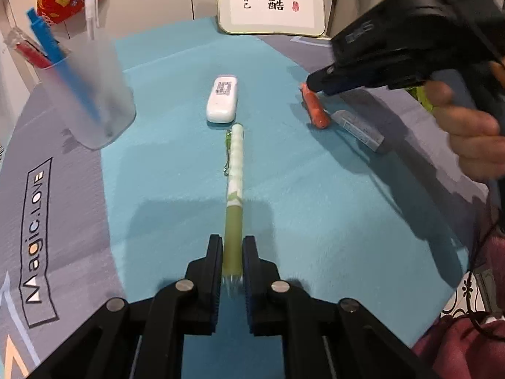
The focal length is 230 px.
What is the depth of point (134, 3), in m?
0.42
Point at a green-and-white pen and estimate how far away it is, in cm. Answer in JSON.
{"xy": [235, 181], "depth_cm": 14.6}
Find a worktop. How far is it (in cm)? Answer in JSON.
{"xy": [50, 152], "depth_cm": 18.1}
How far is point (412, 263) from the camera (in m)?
0.12
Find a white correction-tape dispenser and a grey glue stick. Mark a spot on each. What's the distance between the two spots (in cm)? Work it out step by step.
White correction-tape dispenser: at (222, 99), depth ≈ 18.3 cm
Grey glue stick: at (359, 129), depth ≈ 17.6 cm
Gap across the image ≈ 12.4 cm
Depth gap = 18.3 − 17.6 = 0.7 cm
Distance = √(gap across the image² + depth gap²) = √(12.4² + 0.7²) = 12.4 cm
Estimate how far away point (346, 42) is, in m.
0.10
